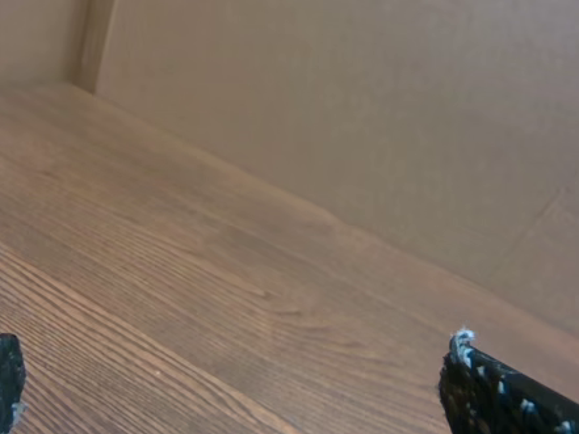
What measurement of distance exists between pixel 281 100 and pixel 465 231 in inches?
12.16

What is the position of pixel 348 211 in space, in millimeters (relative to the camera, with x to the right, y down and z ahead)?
(84, -8, 637)

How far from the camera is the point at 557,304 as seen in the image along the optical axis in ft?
1.994

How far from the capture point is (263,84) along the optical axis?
1.988ft

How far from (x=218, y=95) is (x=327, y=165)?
0.634 ft

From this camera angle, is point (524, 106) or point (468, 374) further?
point (524, 106)

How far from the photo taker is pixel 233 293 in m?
0.394

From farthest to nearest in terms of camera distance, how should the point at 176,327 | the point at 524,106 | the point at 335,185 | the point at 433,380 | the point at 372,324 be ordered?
the point at 335,185
the point at 524,106
the point at 372,324
the point at 433,380
the point at 176,327

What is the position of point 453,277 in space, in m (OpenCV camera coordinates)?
(0.221, 0.082, 0.612)

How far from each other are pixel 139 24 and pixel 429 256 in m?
0.550

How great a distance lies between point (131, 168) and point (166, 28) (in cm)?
24.1

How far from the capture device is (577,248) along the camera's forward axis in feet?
1.897

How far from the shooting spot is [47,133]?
51.0 cm

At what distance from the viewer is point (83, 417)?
24.0 centimetres

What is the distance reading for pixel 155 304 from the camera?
34.0 cm

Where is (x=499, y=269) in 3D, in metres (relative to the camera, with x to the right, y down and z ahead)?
(0.281, 0.071, 0.611)

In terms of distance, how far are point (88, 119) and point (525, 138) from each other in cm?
58.1

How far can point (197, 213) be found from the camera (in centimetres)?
49.0

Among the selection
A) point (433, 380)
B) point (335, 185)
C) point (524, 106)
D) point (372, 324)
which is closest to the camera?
point (433, 380)

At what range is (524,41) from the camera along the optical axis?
1.689 ft

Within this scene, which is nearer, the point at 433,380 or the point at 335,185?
the point at 433,380

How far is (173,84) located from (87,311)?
435 mm

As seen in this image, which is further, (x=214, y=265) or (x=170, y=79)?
(x=170, y=79)
